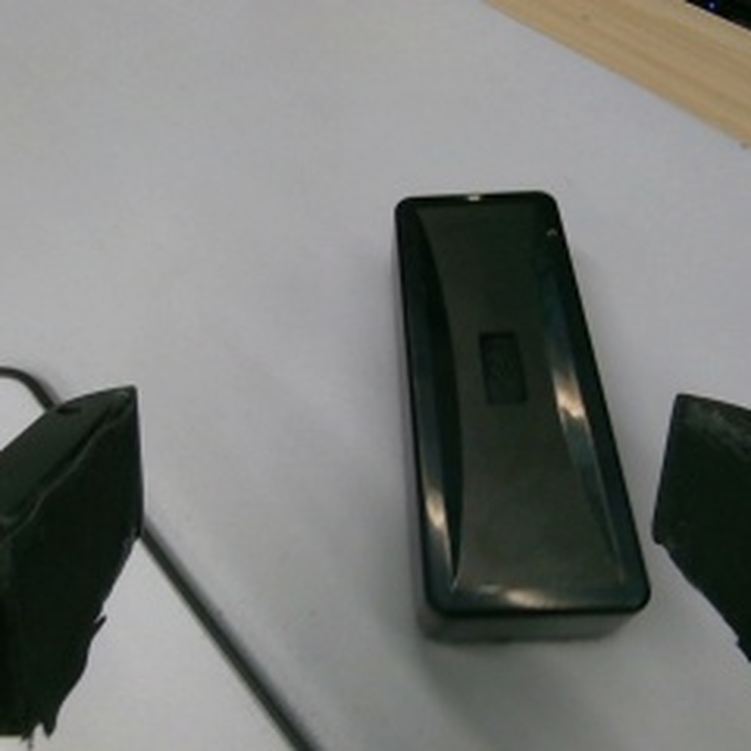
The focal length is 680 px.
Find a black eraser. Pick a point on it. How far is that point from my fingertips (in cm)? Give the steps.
Where the fingertips would meet: pixel (384, 414), depth ≈ 11.2 cm
Black eraser: pixel (514, 414), depth ≈ 16.8 cm
Ahead = object depth - fingertip depth = 16.8 - 11.2 = 5.6 cm
Right of the fingertips ≈ 3.7 cm
Down from the fingertips ≈ 0.3 cm
Distance = √(ahead² + right² + down²) = √(5.6² + 3.7² + 0.3²) = 6.7 cm
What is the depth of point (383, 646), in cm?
16.8
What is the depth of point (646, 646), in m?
0.164
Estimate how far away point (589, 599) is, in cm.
14.6
